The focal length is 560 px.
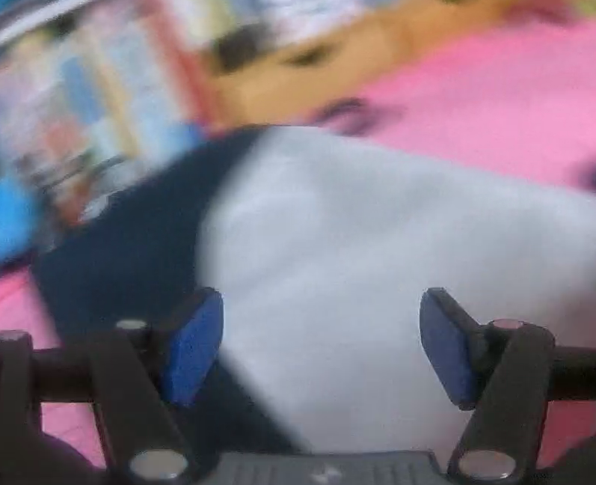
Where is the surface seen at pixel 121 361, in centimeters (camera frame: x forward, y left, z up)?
(8.8, 2.9, -2.0)

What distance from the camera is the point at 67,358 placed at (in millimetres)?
90

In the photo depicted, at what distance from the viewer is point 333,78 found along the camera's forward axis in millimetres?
636

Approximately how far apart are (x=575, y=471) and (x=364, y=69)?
0.64 meters

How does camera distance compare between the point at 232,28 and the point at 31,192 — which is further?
the point at 232,28

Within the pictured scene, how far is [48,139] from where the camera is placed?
55.4 cm

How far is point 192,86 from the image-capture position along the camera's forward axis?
59.4cm

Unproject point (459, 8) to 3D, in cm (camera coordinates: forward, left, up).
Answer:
(68.4, -21.7, 31.1)

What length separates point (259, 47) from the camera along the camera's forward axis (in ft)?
2.02

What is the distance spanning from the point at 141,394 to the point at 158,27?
57.0 centimetres

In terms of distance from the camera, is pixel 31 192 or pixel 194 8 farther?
pixel 194 8

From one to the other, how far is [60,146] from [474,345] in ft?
1.84

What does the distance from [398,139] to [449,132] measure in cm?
4.9

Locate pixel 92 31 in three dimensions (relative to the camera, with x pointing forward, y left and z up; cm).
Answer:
(55.1, 22.7, 22.2)

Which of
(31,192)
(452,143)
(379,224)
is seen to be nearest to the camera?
(379,224)

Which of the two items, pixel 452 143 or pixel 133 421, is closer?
pixel 133 421

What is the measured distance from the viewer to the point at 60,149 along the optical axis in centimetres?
56.3

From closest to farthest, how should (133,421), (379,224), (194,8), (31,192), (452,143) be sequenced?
(133,421) < (379,224) < (452,143) < (31,192) < (194,8)

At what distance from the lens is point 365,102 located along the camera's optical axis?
601mm

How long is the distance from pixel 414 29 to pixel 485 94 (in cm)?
21.4

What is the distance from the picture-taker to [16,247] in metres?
0.50

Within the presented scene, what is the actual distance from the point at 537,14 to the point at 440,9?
0.445 ft

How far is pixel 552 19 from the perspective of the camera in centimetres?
62.6
